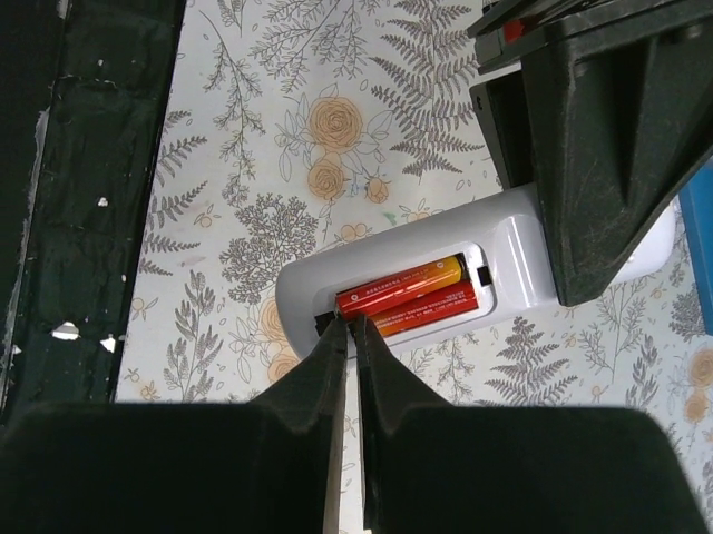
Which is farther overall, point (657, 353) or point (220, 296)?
point (657, 353)

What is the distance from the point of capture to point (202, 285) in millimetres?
308

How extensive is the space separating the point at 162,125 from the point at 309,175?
0.10 m

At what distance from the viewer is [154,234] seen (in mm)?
297

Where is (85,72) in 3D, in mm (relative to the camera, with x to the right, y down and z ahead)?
(-175, -128, 279)

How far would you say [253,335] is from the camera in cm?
32.0

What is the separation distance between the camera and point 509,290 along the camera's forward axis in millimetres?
148

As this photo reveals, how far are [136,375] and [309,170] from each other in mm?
189

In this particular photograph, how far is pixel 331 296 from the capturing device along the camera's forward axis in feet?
0.49

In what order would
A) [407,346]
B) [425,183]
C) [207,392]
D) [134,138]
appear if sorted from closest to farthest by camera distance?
1. [407,346]
2. [134,138]
3. [207,392]
4. [425,183]

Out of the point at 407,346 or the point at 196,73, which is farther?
the point at 196,73

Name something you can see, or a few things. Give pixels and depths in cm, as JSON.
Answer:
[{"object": "batteries", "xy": [407, 294], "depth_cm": 14.7}]

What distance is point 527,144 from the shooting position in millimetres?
156

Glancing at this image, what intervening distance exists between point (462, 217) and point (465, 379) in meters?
0.25

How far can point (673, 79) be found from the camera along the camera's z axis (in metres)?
0.12

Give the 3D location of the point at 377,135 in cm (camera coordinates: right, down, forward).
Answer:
(1.5, -10.2, 32.6)

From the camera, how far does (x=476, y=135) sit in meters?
0.34

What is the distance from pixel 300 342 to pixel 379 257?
41 millimetres
